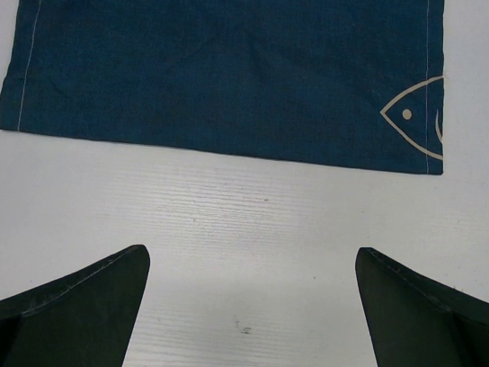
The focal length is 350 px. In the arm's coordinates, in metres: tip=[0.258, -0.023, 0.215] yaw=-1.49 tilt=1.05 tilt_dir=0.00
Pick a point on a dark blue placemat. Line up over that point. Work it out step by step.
Dark blue placemat: at (321, 77)
Where the gripper would land: (232, 262)
Error right in the image: about 0.090 m
Error up in the image: about 0.196 m
Image right, in the arm's axes = (cos(yaw), sin(yaw)) = (cos(-1.49), sin(-1.49)) = (0.081, -0.997)
Image up, in the arm's axes = (-sin(yaw), cos(yaw)) = (0.997, 0.081)
Move = error right * image right + error up * image up = 0.090 * (0.081, -0.997) + 0.196 * (0.997, 0.081) = (0.203, -0.074) m
New position = tip + move = (0.258, -0.023) + (0.203, -0.074) = (0.461, -0.097) m
Length of the move = sqrt(0.203^2 + (-0.074)^2) = 0.216 m
Lined up to begin with (within 0.02 m)? 0.216 >= 0.02, so no
